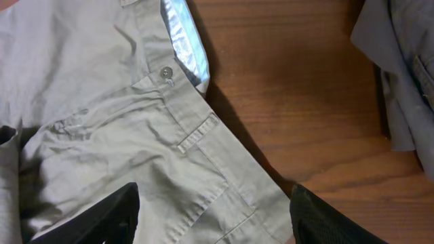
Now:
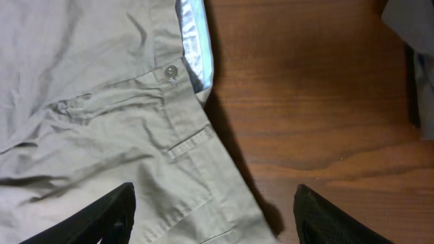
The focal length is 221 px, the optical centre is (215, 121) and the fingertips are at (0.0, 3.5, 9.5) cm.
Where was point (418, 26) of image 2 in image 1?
[381, 47]
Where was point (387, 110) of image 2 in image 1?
[362, 123]
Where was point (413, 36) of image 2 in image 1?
[378, 57]
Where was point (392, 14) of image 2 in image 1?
[360, 36]
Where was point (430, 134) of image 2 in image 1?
[400, 146]
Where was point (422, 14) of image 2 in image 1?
[384, 37]
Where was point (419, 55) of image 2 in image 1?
[385, 72]
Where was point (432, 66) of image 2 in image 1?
[396, 83]
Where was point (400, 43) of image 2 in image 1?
[369, 61]
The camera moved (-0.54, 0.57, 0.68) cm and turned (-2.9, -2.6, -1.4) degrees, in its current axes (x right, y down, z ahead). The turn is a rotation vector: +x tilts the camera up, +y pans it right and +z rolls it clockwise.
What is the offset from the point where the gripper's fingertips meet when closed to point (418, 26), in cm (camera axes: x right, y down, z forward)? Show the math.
Match in image 1: (381, 47)
Lens distortion: small
Without the rotation = (381, 47) rotated by (2.9, 2.6, 1.4) degrees = (403, 36)
Parallax in x = 403 - 418 = -15 px
Pixels from centre = 403 - 215 = 188 px
Depth = (focal length * move right - pixels from centre * move ahead) / parallax = (221 * (-0.54) - 188 * 0.68) / (-15) = (-119.34 - 127.84) / (-15) = -247.18 / (-15) = 16.5 cm
Right of the camera: about 15.3 cm
Down from the camera: about -7.2 cm
From the fingertips = (right, down, depth) - fingertips = (15.3, -7.2, 16.5) - (0.0, 3.5, 9.5) = (15.3, -10.7, 7.0) cm
Between the fingers? no
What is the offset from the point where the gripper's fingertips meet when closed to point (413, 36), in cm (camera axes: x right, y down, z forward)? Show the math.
Match in image 1: (378, 57)
Lens distortion: small
Without the rotation = (378, 57) rotated by (2.9, 2.6, 1.4) degrees = (399, 46)
Parallax in x = 399 - 413 = -14 px
Pixels from centre = 399 - 215 = 184 px
Depth = (focal length * move right - pixels from centre * move ahead) / parallax = (221 * (-0.54) - 184 * 0.68) / (-14) = (-119.34 - 125.12) / (-14) = -244.46 / (-14) = 17.5 cm
Right of the camera: about 15.9 cm
Down from the camera: about -6.7 cm
From the fingertips = (right, down, depth) - fingertips = (15.9, -6.7, 17.5) - (0.0, 3.5, 9.5) = (15.9, -10.2, 8.0) cm
Between the fingers? no
